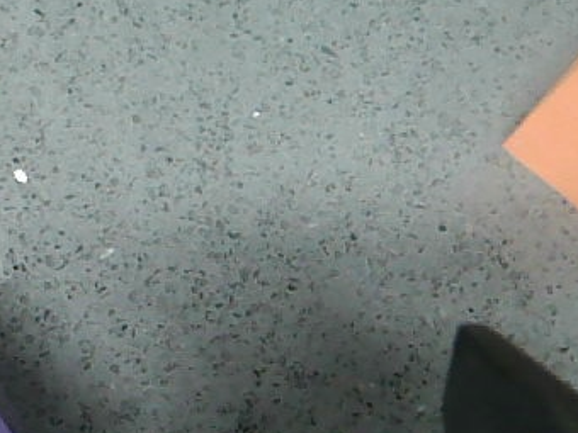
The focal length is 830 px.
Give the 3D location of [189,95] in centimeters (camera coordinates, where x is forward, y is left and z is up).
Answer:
(29.0, 3.5, 4.2)

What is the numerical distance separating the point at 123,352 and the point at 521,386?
0.592ft

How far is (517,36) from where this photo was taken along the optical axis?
0.316 metres

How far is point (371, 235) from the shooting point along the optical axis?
0.285 metres

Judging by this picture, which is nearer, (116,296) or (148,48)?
(116,296)

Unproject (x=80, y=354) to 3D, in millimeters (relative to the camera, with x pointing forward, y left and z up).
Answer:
(259, 65, -43)

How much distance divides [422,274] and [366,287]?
2.0 centimetres

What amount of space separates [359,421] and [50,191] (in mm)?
123

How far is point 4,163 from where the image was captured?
0.273 metres

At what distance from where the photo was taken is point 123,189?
0.908 feet

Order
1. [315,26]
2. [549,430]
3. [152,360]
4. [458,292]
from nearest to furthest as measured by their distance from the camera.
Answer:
1. [549,430]
2. [152,360]
3. [458,292]
4. [315,26]

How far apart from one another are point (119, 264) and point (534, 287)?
0.136 metres

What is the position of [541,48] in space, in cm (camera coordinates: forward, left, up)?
(31.6, -9.1, 6.2)

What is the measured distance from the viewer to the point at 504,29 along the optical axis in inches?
12.46

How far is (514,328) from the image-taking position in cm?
28.3

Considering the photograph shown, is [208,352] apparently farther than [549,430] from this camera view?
Yes

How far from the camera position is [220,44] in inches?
11.73

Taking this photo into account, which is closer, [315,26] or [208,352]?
[208,352]

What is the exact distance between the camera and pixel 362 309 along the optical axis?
277 mm

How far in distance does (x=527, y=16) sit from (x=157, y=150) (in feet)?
0.483

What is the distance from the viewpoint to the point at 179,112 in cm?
28.8

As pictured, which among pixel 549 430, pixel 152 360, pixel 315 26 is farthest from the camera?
pixel 315 26

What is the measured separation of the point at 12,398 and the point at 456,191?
16.0 cm
